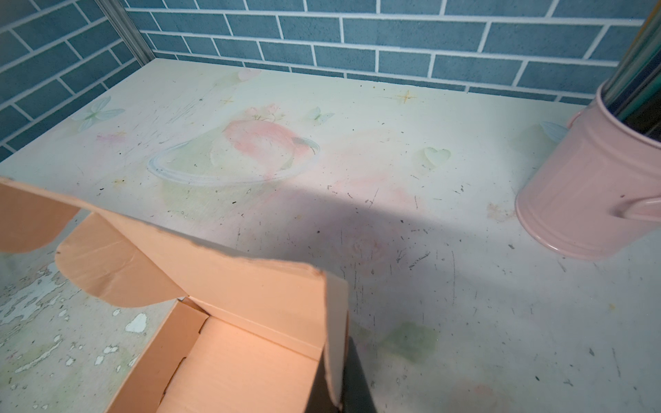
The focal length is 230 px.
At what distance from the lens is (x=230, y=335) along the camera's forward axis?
212 mm

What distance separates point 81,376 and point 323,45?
53.0 centimetres

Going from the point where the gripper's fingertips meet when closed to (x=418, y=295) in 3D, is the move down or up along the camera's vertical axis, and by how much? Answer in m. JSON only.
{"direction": "down", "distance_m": 0.020}

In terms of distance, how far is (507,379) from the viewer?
180 mm

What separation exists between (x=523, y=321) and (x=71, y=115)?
0.83 m

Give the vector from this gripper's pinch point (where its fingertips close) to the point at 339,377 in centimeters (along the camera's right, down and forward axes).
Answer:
(0.2, -0.4, -2.2)

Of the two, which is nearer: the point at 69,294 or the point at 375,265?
the point at 375,265

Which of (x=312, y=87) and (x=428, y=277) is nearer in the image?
(x=428, y=277)

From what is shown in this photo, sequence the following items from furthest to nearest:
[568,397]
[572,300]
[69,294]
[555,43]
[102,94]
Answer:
[102,94]
[555,43]
[69,294]
[572,300]
[568,397]

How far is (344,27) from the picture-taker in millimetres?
394

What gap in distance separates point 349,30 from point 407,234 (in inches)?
13.61

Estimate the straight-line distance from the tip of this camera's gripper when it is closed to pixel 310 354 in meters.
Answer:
0.11

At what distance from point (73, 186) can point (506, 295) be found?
59.9cm

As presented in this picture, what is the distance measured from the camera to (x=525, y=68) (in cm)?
33.9

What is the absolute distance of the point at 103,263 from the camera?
0.452 ft

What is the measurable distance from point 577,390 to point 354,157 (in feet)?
0.97

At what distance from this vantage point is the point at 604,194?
0.17 m

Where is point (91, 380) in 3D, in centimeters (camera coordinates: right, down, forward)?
(-22.4, 14.0, 21.2)

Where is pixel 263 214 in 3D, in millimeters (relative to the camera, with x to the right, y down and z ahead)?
(-91, -2, 293)

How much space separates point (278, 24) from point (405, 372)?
1.776ft

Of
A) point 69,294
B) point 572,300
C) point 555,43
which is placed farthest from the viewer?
point 555,43

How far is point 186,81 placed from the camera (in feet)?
1.70

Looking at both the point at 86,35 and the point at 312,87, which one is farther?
the point at 86,35

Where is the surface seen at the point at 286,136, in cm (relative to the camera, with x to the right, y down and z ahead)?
(-8.0, -11.9, 37.3)

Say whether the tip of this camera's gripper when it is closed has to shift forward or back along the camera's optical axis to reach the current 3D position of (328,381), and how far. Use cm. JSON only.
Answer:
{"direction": "back", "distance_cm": 2.4}

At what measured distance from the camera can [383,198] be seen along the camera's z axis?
0.28 m

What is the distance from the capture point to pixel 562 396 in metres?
0.17
